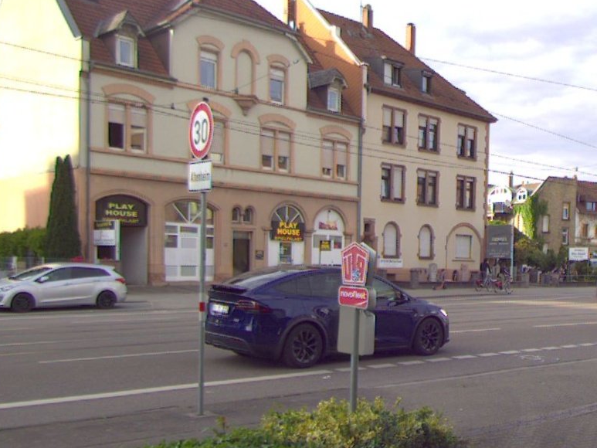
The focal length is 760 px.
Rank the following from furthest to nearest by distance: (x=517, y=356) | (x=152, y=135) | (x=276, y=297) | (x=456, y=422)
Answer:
(x=152, y=135) > (x=517, y=356) > (x=276, y=297) > (x=456, y=422)

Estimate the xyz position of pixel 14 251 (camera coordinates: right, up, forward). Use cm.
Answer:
(-1203, -128, 3641)

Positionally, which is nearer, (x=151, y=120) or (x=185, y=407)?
(x=185, y=407)

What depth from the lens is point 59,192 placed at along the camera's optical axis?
34.5 meters

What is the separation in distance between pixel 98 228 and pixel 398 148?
1996 cm

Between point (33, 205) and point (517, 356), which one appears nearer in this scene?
point (517, 356)

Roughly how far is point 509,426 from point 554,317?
15.2 meters

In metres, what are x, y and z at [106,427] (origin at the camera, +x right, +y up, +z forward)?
(-1.83, -1.93, 7.82)

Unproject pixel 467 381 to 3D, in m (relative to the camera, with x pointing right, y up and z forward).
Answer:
(2.47, -2.22, 10.86)

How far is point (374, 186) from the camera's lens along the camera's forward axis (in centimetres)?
4618

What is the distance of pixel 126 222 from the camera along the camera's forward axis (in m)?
39.0

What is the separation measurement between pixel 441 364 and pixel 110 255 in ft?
72.9

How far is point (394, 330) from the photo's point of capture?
14.2 metres

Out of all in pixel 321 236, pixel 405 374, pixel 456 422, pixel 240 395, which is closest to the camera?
pixel 456 422

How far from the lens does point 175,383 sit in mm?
11029

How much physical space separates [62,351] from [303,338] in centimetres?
415

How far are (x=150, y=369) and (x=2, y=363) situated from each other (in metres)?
2.17

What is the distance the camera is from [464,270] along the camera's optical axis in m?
51.4

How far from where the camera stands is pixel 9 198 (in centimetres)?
4119

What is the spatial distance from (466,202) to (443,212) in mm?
2717

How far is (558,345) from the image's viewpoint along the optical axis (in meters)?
15.5

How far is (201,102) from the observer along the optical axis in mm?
8739

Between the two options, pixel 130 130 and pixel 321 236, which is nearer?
pixel 130 130
